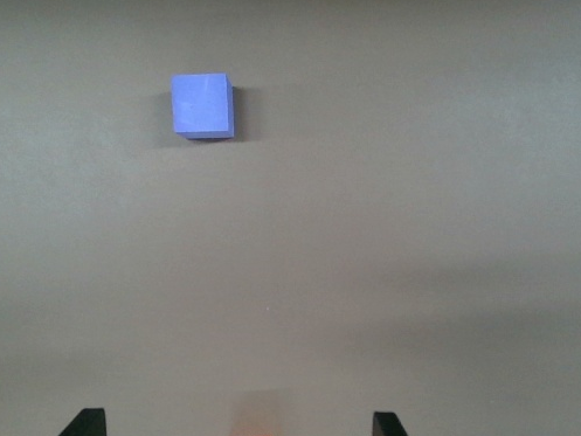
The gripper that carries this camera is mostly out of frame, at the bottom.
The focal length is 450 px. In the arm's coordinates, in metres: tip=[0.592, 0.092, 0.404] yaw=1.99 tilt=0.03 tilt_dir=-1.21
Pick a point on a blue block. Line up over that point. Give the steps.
Blue block: pixel (201, 96)
Going straight down, the gripper lands at: (269, 265)
Gap right in the image: about -0.068 m
Gap up in the image: about 0.193 m
Image right, in the arm's axes = (cos(yaw), sin(yaw)) = (cos(1.99), sin(1.99)) = (-0.407, 0.913)
Image up, in the arm's axes = (-sin(yaw), cos(yaw)) = (-0.913, -0.407)
Move = gap right * image right + gap up * image up = -0.068 * (-0.407, 0.913) + 0.193 * (-0.913, -0.407) = (-0.149, -0.141) m
Target = tip + move = (0.592, 0.092) + (-0.149, -0.141) = (0.443, -0.049) m
Length of the move = sqrt((-0.149)^2 + (-0.141)^2) = 0.205 m
Already lined up (within 0.02 m)? 0.205 >= 0.02, so no
